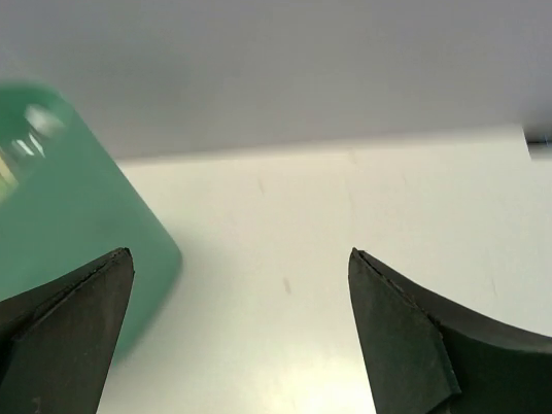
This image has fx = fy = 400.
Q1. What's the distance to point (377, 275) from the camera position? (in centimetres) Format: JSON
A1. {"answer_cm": 12.0}

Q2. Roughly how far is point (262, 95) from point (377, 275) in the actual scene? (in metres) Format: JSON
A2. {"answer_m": 0.452}

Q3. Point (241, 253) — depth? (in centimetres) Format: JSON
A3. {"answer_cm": 50.7}

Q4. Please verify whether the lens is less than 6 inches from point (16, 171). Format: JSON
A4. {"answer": false}

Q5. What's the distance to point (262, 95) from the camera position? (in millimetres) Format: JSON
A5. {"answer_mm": 537}

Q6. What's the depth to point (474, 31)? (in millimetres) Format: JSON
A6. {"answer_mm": 430}

